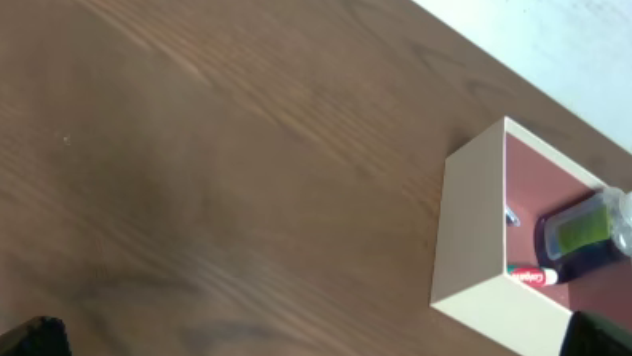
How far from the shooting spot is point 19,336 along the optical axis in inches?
3.20

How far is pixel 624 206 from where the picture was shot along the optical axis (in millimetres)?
519

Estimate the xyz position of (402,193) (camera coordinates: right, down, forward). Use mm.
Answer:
(89, 16, 537)

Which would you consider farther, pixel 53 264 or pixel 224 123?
pixel 224 123

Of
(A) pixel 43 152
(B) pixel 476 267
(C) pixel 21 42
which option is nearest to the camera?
(A) pixel 43 152

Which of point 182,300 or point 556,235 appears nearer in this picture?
point 182,300

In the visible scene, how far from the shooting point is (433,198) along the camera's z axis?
0.56m

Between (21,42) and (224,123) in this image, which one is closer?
(21,42)

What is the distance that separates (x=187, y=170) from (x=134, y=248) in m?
0.08

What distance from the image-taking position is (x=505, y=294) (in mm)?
438

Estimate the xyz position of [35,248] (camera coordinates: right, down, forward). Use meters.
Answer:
(-0.184, 0.046, 0.336)

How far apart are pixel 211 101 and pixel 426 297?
0.881 feet

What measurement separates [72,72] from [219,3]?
0.18 metres

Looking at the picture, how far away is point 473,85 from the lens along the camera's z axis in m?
0.71

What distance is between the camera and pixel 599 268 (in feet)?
1.80

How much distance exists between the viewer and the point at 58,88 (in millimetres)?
395

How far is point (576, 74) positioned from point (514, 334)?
448 mm

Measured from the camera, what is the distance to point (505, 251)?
431 millimetres

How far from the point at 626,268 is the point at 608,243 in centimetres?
4.1

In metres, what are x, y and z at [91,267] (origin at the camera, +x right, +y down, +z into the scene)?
(-0.152, 0.060, 0.349)

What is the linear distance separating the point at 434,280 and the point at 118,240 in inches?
11.39

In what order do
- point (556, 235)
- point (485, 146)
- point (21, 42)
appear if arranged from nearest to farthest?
1. point (21, 42)
2. point (485, 146)
3. point (556, 235)

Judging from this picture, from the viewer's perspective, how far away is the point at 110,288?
350 millimetres
